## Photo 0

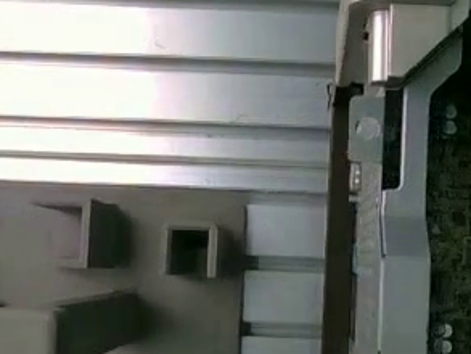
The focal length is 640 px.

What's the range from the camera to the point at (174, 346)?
Approximately 379 mm
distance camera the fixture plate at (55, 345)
Approximately 246 mm
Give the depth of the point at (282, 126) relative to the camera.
Approximately 395 mm
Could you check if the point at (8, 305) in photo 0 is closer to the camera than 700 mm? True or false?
True
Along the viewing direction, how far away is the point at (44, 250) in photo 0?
Approximately 394 mm
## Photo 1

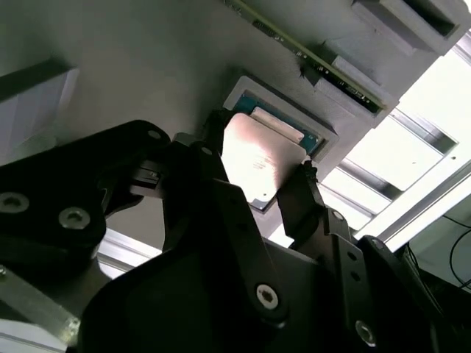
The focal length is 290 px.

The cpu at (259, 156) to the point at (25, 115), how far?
Approximately 102 mm
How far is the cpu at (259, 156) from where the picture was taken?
Approximately 144 mm
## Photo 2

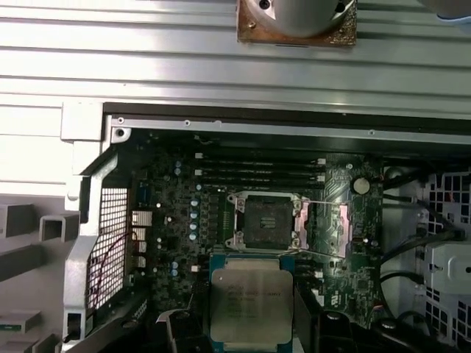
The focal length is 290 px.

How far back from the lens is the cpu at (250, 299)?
Approximately 150 mm
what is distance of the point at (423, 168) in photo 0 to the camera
Approximately 228 mm
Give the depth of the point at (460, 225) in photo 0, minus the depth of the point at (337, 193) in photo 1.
167 mm
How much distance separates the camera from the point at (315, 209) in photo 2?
Approximately 363 mm
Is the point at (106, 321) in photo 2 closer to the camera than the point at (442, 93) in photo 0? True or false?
True
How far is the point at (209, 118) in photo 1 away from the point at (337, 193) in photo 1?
Approximately 98 mm
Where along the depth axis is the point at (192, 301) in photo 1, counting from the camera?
Approximately 63 mm
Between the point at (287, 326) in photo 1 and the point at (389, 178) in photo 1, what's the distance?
Approximately 147 mm
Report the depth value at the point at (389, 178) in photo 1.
Approximately 180 mm
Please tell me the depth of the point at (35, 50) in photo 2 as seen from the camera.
Approximately 393 mm
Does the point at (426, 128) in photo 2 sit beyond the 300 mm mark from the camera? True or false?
False
